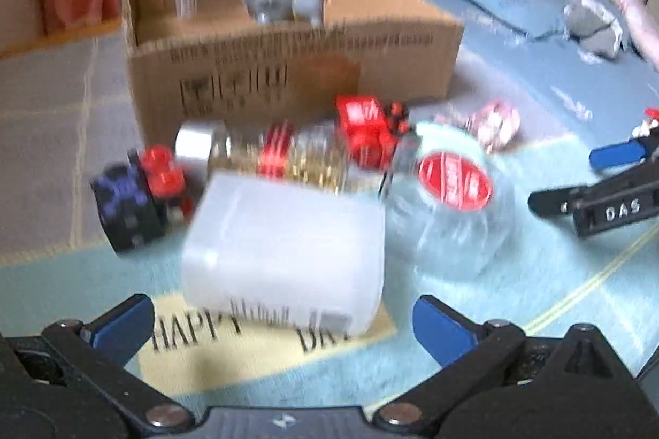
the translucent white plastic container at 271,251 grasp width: 81 mm
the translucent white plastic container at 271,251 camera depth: 158 mm
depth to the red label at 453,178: 197 mm
